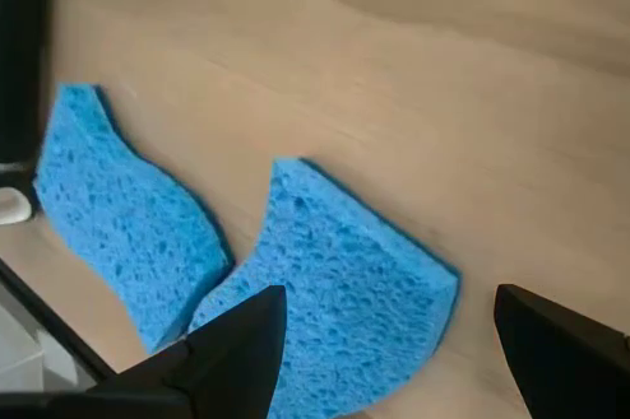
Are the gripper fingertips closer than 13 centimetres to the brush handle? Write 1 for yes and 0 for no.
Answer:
0
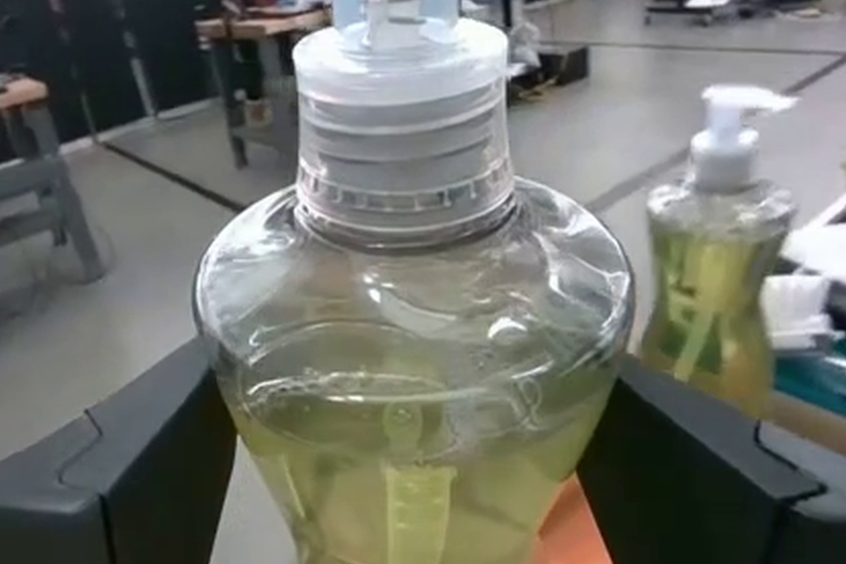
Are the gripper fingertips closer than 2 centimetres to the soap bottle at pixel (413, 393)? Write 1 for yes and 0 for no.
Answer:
0
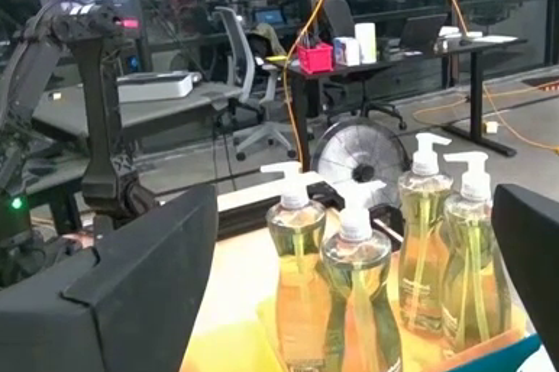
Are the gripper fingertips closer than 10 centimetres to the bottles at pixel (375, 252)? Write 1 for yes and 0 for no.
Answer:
0
